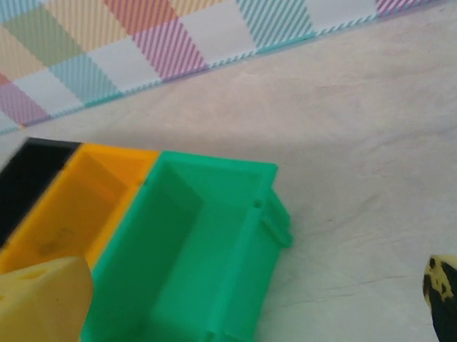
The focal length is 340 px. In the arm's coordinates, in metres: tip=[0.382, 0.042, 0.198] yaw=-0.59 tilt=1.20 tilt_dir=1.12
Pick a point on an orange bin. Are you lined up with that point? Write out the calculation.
Orange bin: at (73, 220)
Where the gripper would land if lowered vertically: below the picture
Error right in the picture ≈ -0.262 m
Error up in the picture ≈ 0.143 m
Picture right, in the arm's axes = (cos(yaw), sin(yaw)) = (cos(-0.59), sin(-0.59)) = (0.831, -0.556)
Picture up, in the arm's axes = (-sin(yaw), cos(yaw)) = (0.556, 0.831)
Move = error right × picture right + error up × picture up = -0.262 × (0.831, -0.556) + 0.143 × (0.556, 0.831) = (-0.138, 0.265) m
New position = tip + move = (0.382, 0.042) + (-0.138, 0.265) = (0.244, 0.307) m
Distance to move = √((-0.138)² + 0.265²) = 0.299 m
Lined up (within 0.02 m)? 0.299 ≥ 0.02, so no
